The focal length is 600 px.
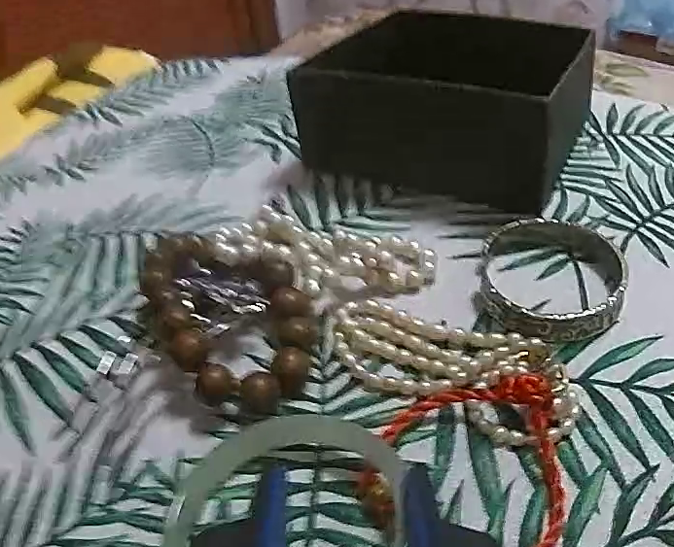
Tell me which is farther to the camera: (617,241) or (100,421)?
(617,241)

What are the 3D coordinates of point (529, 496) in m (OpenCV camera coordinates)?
(0.053, 0.061, 0.151)

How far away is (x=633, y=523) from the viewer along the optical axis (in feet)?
0.453

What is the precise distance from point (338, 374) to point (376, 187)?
0.399 feet

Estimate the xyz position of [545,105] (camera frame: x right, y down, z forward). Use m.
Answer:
(0.081, -0.068, 0.221)

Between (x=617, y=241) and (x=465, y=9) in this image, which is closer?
(x=617, y=241)

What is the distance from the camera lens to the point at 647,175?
0.276 m

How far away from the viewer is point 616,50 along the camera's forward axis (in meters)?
1.678

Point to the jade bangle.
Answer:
(285, 539)

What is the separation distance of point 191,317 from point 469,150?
0.138m

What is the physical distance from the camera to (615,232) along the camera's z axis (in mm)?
241

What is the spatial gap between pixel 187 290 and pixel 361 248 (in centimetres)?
7.3

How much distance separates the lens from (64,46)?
3.132ft

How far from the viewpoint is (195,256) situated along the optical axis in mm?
231

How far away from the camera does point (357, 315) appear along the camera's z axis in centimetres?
21.7

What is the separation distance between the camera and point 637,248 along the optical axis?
0.758 feet

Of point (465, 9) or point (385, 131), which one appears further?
point (465, 9)

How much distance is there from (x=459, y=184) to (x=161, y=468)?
175 mm
